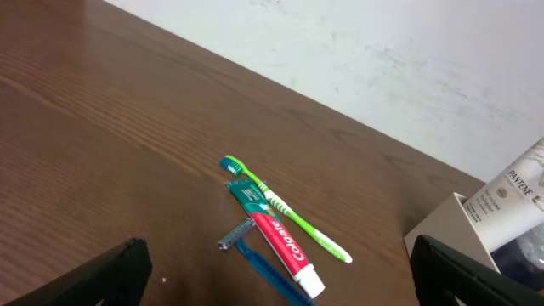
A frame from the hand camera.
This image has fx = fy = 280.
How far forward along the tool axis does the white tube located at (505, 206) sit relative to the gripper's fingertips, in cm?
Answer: 14 centimetres
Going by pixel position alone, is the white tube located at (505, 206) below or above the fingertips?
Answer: Above
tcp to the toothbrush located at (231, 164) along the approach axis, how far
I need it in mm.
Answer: 221 millimetres
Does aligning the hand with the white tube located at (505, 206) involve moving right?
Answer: Yes
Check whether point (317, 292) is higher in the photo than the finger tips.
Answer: No
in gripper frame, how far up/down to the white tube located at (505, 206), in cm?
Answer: 8 centimetres down
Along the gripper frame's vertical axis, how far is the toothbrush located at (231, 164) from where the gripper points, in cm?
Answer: 8 centimetres down
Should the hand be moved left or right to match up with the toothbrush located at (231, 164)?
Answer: Left
